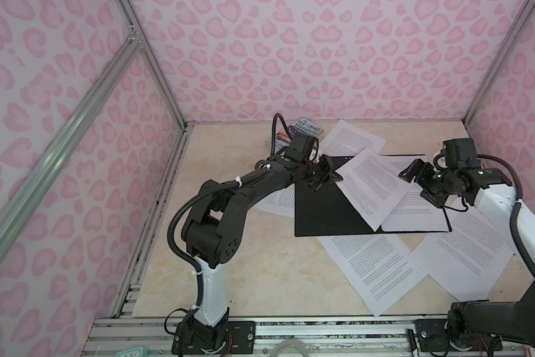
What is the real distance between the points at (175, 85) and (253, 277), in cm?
74.8
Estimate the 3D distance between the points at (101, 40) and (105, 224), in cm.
50.4
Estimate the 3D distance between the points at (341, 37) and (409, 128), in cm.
47.3
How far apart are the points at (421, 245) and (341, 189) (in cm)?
29.8
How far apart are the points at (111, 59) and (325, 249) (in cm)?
82.4
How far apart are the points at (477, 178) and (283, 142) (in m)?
0.704
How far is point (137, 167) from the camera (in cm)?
98.5
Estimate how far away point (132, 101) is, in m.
0.961
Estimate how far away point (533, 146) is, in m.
0.935
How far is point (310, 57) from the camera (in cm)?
104.9
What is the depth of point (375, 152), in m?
1.135
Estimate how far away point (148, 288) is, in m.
0.837
